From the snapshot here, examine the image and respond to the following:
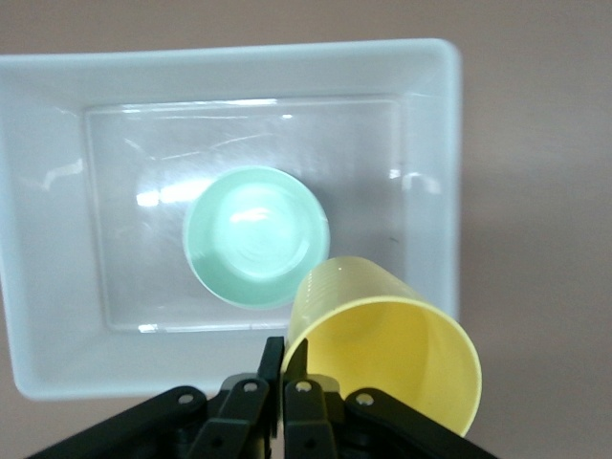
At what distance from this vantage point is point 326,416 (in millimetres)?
101

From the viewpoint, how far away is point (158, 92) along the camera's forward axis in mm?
315

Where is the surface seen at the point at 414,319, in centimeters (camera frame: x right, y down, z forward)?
(5.3, 4.3, 18.6)

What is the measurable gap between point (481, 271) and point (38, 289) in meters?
0.384

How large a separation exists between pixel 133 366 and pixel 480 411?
13.22 inches

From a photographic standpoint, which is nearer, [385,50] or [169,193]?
[385,50]

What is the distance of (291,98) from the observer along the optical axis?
33.7 centimetres

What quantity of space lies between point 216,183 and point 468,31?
0.267 m

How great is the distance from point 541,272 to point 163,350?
1.196 feet

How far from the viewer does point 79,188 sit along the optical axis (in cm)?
33.8

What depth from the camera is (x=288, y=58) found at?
249mm

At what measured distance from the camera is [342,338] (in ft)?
0.706

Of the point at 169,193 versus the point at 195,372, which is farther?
the point at 169,193

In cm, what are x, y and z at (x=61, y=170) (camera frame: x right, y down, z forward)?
(-21.2, -5.4, 31.5)

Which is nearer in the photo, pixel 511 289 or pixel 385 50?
pixel 385 50

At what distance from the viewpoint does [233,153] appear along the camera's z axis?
13.54 inches

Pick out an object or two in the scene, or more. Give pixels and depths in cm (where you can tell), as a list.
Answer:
- clear box (229, 59)
- mint-green bowl (254, 251): 35.6 cm
- yellow cup (394, 352): 19.2 cm

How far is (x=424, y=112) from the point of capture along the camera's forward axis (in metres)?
0.297
